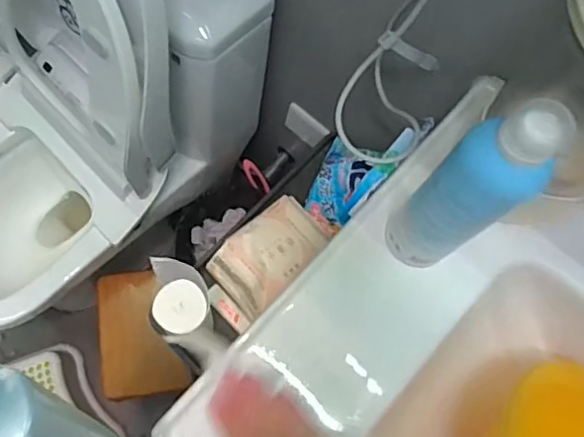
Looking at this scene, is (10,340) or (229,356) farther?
(10,340)

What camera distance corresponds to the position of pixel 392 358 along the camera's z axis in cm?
55.5

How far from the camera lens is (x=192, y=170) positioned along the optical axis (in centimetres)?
100.1

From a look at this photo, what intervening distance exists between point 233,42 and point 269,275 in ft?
1.097

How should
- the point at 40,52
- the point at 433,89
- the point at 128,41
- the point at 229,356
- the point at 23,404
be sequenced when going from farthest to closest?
the point at 40,52 → the point at 433,89 → the point at 128,41 → the point at 229,356 → the point at 23,404

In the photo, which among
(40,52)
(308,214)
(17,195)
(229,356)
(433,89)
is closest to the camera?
(229,356)

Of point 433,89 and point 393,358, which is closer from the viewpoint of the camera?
point 393,358

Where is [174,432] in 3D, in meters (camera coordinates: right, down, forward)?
(-0.105, 0.186, 0.497)

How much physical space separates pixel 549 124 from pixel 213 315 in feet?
1.402

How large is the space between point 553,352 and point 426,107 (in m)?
0.320

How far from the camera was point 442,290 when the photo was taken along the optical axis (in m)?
0.574

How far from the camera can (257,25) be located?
30.55 inches

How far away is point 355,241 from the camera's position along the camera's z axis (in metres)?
0.573

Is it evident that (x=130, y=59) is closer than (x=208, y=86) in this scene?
Yes

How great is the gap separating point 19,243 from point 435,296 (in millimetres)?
888

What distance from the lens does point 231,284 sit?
0.664 metres

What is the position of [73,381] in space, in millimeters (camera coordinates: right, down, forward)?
(-470, 350, 1168)

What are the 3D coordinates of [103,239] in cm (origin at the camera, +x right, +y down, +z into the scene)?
(-32.9, 3.9, 93.5)

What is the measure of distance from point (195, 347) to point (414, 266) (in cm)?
21.8

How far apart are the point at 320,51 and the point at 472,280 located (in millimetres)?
417

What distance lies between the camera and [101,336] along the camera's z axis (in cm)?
106.7

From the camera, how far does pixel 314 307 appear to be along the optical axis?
0.553 meters

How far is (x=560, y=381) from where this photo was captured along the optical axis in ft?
2.322
